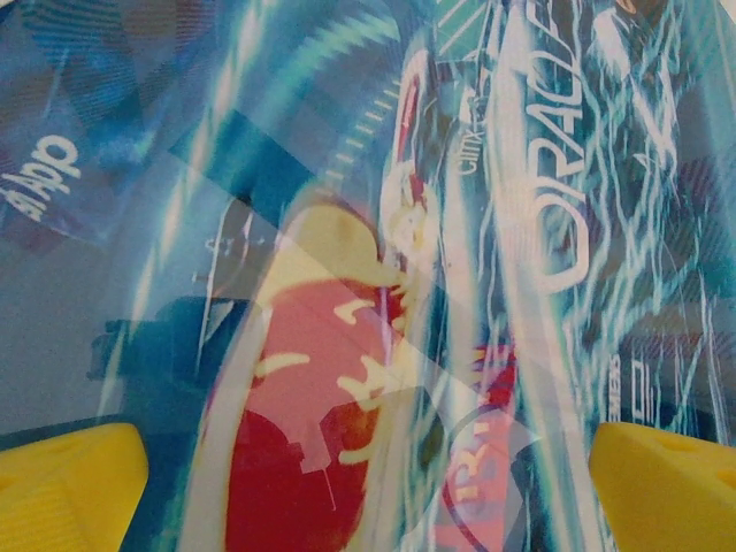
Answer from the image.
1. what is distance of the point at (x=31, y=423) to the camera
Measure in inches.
Depth: 3.5 in.
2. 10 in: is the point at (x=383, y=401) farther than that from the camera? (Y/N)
N
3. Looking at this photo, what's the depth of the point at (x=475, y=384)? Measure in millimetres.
Somewhere near 124 mm.
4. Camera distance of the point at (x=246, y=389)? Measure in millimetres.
The point at (x=246, y=389) sits about 103 mm away.
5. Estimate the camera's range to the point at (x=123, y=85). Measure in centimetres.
Roughly 10.3 cm.
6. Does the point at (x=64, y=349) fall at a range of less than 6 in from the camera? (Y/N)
Y
